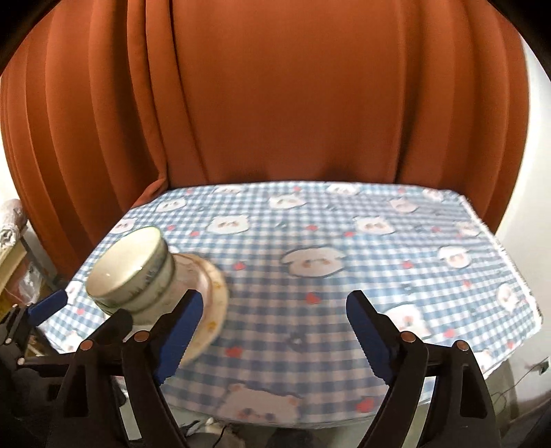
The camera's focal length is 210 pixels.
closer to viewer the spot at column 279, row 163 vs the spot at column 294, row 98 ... the spot at column 294, row 98
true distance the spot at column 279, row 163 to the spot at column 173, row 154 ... 0.325 meters
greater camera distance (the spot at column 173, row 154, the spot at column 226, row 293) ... the spot at column 173, row 154
